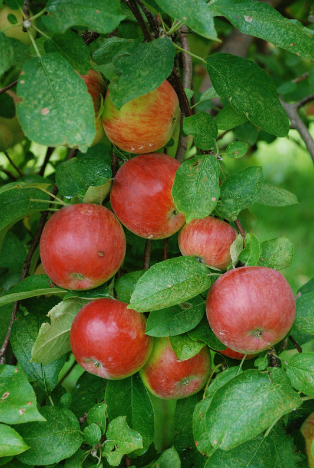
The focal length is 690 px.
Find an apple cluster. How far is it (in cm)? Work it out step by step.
Location: (155, 216)
Endpoints: (85, 77), (202, 385)
Apparent size = √((202 − 85)² + (385 − 77)²) = 329 px
True size ≈ 29.3 cm
Distance = focal length × true size ÷ apparent size = 690 × 29.3 ÷ 329 = 61.4 cm
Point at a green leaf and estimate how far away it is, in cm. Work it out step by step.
Location: (55, 104)
Endpoints: (33, 58), (82, 151)
Apparent size = √((82 − 33)² + (151 − 58)²) = 105 px
True size ≈ 7.7 cm
Distance = focal length × true size ÷ apparent size = 690 × 7.7 ÷ 105 = 50.6 cm
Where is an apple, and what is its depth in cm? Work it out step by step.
Location: (251, 308)
Endpoints: (210, 323), (292, 293)
Apparent size = √((292 − 210)² + (323 − 293)²) = 87 px
True size ≈ 7.2 cm
Distance = focal length × true size ÷ apparent size = 690 × 7.2 ÷ 87 = 57.1 cm
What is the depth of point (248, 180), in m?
0.611
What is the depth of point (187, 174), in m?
0.582
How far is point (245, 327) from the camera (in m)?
0.558
